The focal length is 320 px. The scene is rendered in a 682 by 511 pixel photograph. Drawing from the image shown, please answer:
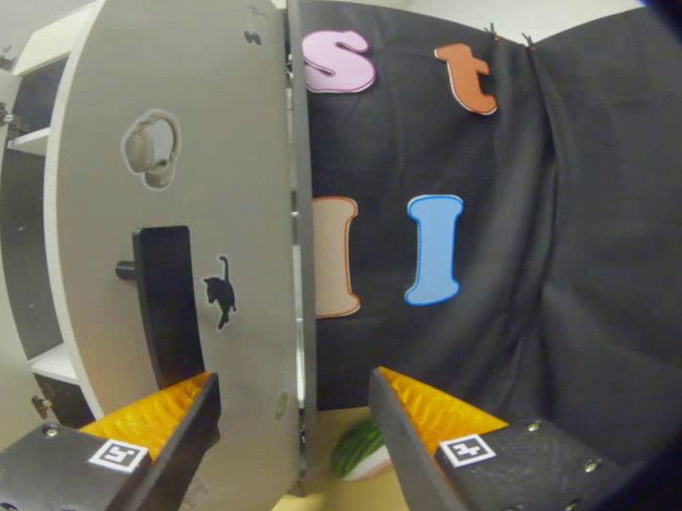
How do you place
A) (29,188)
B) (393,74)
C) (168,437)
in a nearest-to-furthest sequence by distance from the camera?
(168,437)
(29,188)
(393,74)

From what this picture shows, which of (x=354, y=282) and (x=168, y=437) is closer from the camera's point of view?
(x=168, y=437)

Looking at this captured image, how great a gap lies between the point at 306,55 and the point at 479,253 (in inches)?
29.44

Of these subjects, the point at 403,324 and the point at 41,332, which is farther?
the point at 403,324

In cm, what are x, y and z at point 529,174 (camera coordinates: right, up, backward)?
(56.6, 25.6, -76.6)

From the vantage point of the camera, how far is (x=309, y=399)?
14.78 inches

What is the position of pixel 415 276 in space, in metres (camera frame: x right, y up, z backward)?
(0.193, -0.061, -0.786)

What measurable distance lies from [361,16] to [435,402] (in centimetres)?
99.4

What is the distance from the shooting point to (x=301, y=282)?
1.151 ft

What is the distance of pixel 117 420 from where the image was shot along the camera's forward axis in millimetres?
77

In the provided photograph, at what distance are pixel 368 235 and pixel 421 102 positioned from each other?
430 millimetres

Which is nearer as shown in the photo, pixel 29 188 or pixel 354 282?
pixel 29 188

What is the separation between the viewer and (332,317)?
0.773 meters

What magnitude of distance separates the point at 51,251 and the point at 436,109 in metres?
0.858

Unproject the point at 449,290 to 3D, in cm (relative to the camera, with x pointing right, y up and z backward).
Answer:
(29.8, -10.9, -81.1)

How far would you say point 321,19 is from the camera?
622 millimetres

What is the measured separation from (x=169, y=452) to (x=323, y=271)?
0.678m

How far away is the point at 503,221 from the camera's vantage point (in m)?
0.793

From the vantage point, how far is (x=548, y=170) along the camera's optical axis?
0.773 m

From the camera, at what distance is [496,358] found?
897mm

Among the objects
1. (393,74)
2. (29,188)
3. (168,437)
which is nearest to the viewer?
(168,437)

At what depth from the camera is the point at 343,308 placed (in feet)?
2.532

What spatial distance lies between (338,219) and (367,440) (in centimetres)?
58.5
